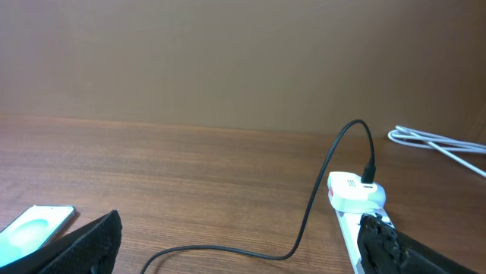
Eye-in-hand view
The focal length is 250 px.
Query: How much lateral travel brings the tool tip in line with the phone? Reply in plain English.
Result: I need to move sideways to line up with the phone, and the move is 26.8 centimetres left.
Query: In the camera on the hand, the phone is how much up or down from the gripper center line? Reply in plain English.
Result: Looking through the wrist camera, the vertical separation between the gripper's forward line and the phone is 16.9 centimetres down.
Query: Tell me whether the jaws would still fall short of the phone once pushed 40 centimetres along their axis.
Result: No.
